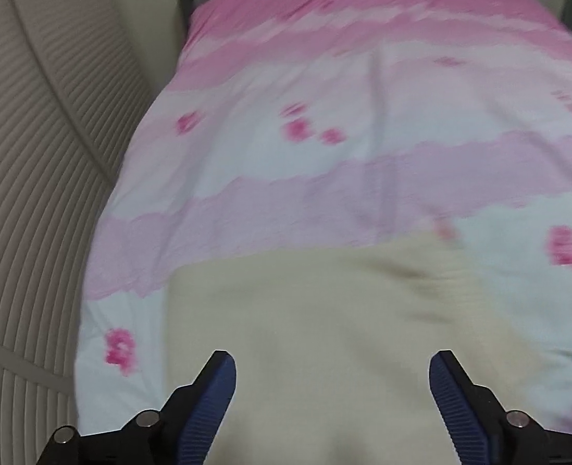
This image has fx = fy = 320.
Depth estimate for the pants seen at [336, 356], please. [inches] About 10.7 inches
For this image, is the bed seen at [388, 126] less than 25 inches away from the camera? Yes
